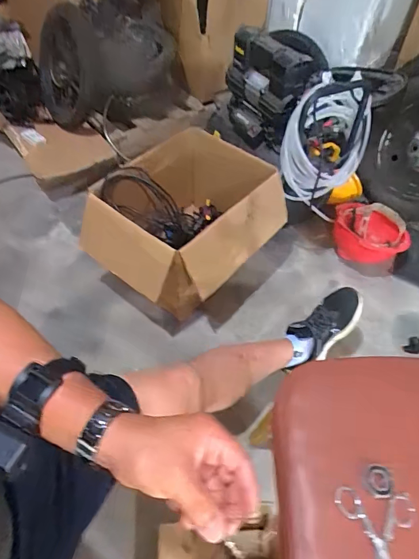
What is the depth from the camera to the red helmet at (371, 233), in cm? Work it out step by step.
Edges: (332, 235), (410, 235)
Real size across the view ≈ 24.6 cm
Apparent size = 410 - 332 = 78 px
Focal length ≈ 390 px
Depth = focal length * real size / apparent size = 390 * 24.6 / 78 = 123.0 cm
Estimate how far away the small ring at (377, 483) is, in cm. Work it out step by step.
Edges: (379, 464), (379, 499)
Real size across the view ≈ 3.9 cm
Apparent size = 499 - 464 = 35 px
Depth = focal length * real size / apparent size = 390 * 3.9 / 35 = 43.5 cm
